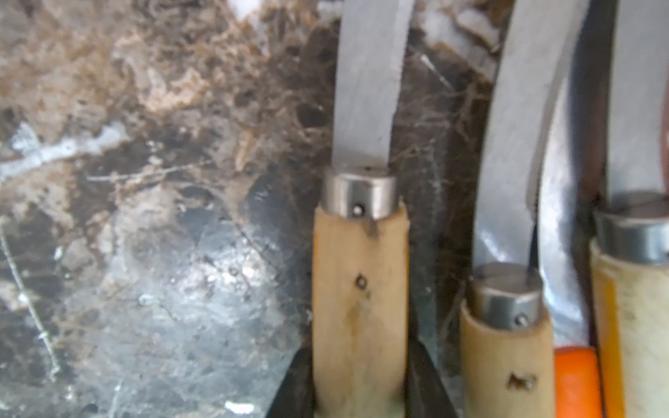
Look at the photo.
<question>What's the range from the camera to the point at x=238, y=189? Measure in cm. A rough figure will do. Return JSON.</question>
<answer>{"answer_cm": 9}</answer>
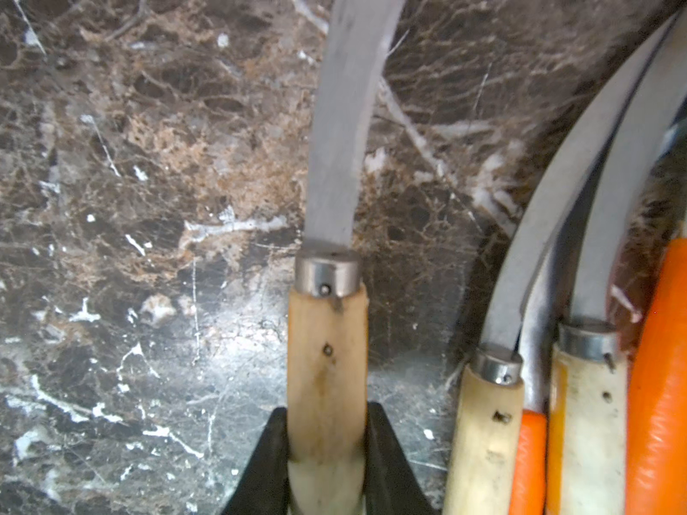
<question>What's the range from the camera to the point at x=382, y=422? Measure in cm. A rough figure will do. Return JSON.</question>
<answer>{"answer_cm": 8}</answer>
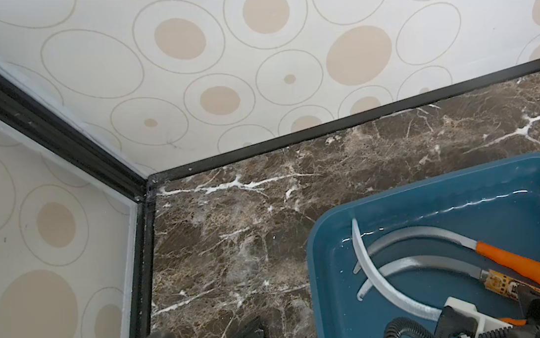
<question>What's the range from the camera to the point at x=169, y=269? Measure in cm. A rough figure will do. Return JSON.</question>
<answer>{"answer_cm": 54}</answer>
